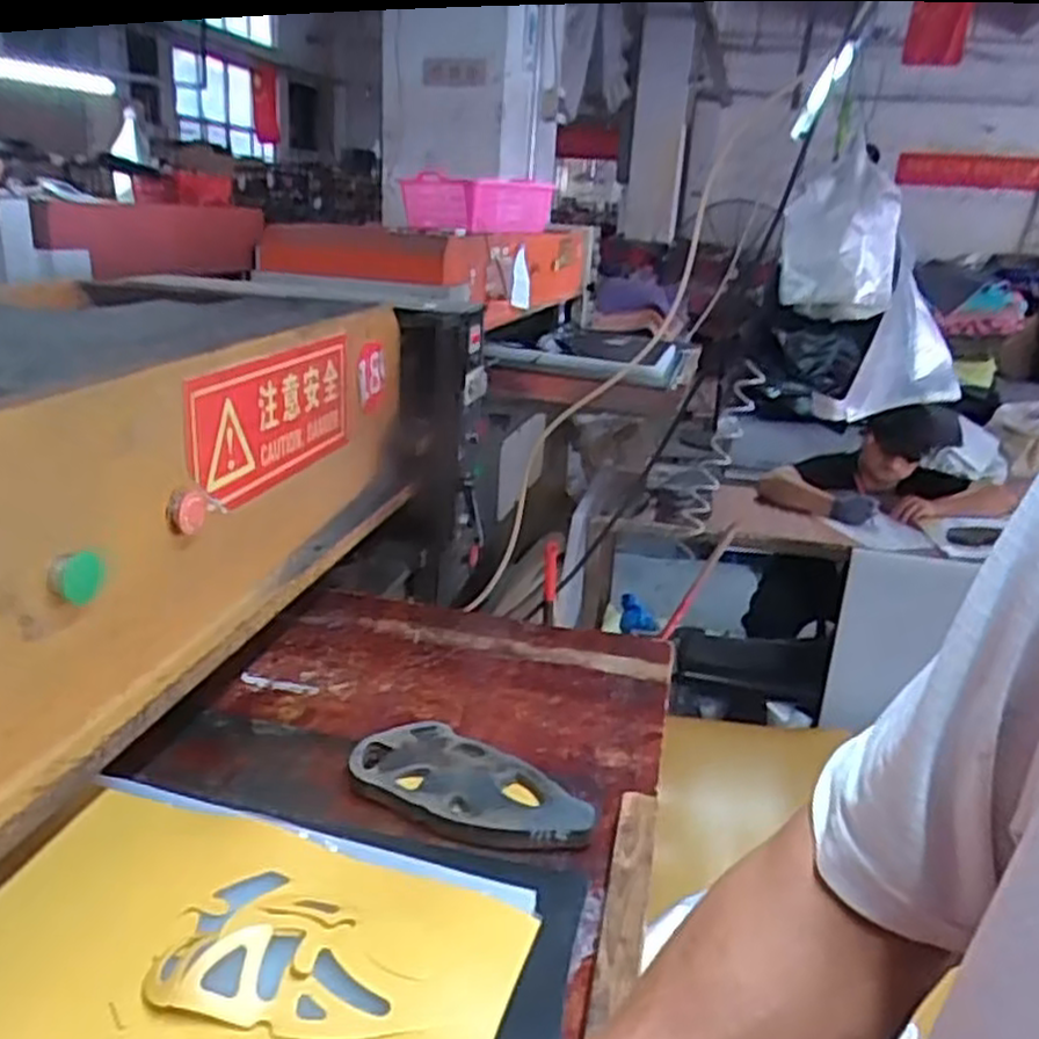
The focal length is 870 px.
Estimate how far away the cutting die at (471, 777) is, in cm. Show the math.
Edge pixels: (358, 742), (586, 846)
True size ~ 22.8 cm
Size in pixels = sqrt((586 - 358)**2 + (846 - 742)**2) = 251 px
Distance from the camera = focal length * true size / size in pixels = 870 * 22.8 / 251 = 79.0 cm
